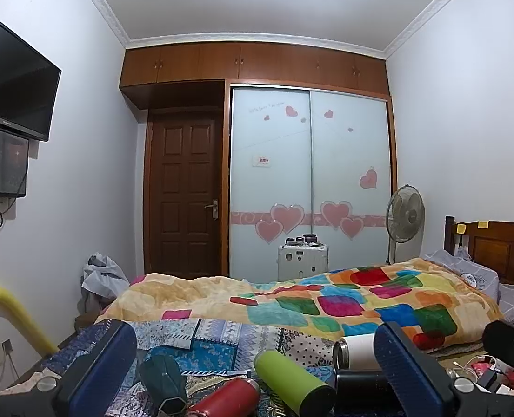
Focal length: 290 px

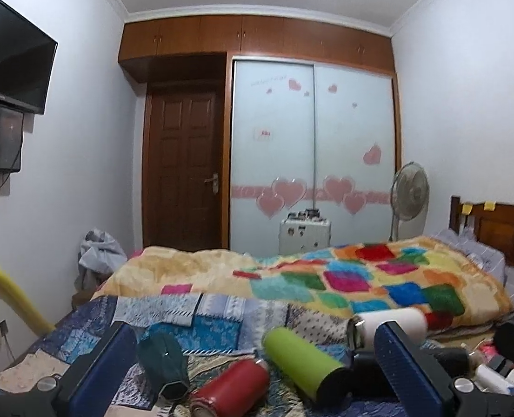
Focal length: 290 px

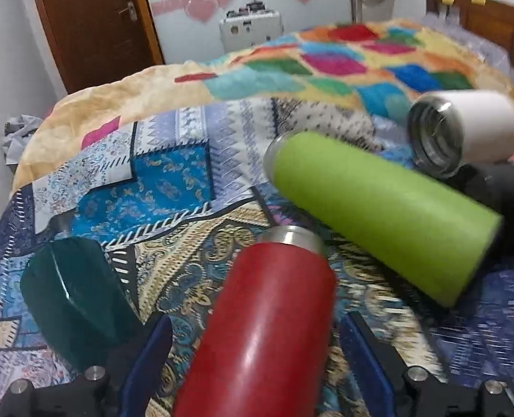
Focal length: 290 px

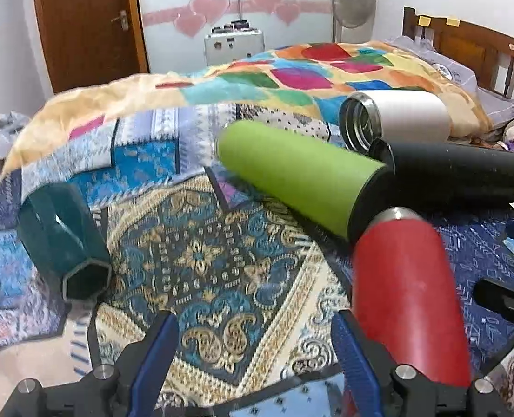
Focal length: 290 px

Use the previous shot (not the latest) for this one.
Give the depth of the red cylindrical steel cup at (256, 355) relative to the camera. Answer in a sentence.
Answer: Its depth is about 9.7 centimetres.
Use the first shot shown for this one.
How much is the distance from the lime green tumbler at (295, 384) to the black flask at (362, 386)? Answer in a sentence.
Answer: The distance is about 10.4 centimetres.
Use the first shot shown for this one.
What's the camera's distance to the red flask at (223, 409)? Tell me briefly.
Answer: About 30.7 centimetres.
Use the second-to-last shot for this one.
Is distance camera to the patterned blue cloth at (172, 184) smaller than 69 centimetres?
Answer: yes
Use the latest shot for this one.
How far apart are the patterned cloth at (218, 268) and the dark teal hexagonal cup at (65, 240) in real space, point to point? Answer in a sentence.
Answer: I'd say 11.6 centimetres.
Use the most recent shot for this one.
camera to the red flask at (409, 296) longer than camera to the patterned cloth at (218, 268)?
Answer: no
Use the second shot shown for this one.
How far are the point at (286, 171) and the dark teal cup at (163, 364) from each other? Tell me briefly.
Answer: Roughly 211.0 centimetres.
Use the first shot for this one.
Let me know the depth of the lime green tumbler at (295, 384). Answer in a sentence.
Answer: It's about 35.9 centimetres away.
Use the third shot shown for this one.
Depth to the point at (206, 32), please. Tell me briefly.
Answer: 167.9 centimetres.
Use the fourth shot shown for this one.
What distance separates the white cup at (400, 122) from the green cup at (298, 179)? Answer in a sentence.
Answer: They're about 15.7 centimetres apart.
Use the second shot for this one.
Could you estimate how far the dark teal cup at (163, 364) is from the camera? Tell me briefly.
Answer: Estimated at 33.2 centimetres.
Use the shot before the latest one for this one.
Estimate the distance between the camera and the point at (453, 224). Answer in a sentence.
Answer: I'd say 12.5 centimetres.
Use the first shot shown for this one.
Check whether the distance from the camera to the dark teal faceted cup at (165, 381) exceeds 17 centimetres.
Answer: yes
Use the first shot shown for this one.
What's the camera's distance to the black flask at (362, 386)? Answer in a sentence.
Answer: The black flask at (362, 386) sits about 34.3 centimetres away.
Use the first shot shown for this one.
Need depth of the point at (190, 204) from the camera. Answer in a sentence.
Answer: That's 296.1 centimetres.
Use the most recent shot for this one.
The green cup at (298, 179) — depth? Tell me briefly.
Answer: Somewhere near 21.5 centimetres.
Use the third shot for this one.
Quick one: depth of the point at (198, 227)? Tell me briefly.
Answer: Depth: 24.0 centimetres.
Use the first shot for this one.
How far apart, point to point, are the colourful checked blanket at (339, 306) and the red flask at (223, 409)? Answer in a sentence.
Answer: They're about 74.6 centimetres apart.
